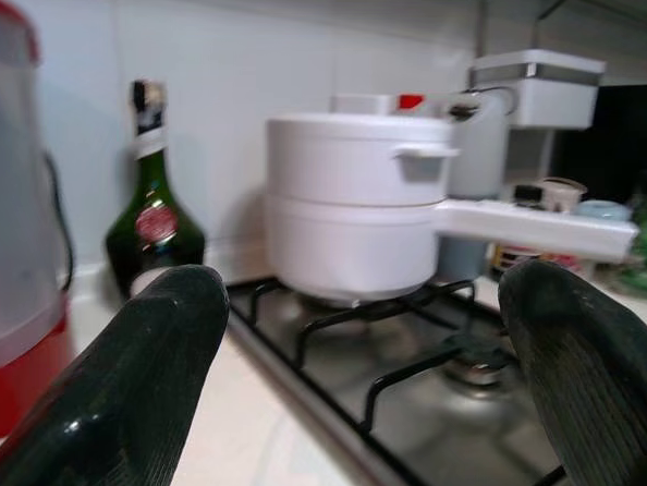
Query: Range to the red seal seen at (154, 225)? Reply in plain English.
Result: The depth is 42.9 cm.
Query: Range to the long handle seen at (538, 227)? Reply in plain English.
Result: The depth is 39.8 cm.
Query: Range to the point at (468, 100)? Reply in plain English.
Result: The depth is 58.3 cm.
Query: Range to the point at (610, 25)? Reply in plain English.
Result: The depth is 96.9 cm.
